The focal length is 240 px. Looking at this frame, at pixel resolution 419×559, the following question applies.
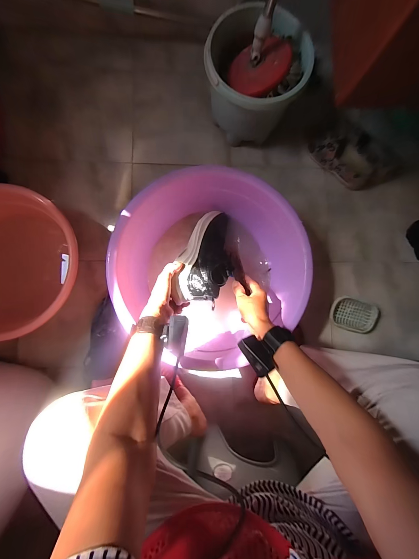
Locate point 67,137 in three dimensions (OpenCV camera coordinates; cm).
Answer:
(-41.4, -41.3, 70.3)

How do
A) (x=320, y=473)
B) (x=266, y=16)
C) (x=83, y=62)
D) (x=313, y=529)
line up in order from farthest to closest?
(x=83, y=62) → (x=266, y=16) → (x=320, y=473) → (x=313, y=529)

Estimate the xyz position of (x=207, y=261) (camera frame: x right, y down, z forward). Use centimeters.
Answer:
(-0.3, -3.9, 53.0)

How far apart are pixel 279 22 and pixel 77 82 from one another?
579 millimetres

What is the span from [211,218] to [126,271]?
25.2 cm

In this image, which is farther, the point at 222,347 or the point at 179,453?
the point at 179,453

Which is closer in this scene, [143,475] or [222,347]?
[143,475]

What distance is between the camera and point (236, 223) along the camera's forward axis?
27.00 inches

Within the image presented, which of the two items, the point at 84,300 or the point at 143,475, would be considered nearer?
the point at 143,475

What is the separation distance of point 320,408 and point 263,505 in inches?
6.13

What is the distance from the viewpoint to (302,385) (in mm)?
373

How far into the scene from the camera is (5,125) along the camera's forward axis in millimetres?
680

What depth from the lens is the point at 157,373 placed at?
37.2 centimetres

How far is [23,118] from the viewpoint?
0.693 m

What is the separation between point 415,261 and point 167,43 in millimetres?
1008

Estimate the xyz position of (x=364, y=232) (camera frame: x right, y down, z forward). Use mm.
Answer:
(473, -145, 736)

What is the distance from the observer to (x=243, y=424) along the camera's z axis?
694 millimetres

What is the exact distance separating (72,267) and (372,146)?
37.13 inches

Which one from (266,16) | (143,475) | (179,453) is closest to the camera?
(143,475)

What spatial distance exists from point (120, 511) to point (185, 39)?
3.488 feet

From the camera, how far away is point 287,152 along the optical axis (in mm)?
740

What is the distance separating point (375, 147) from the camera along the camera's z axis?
756 mm

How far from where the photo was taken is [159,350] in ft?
1.328
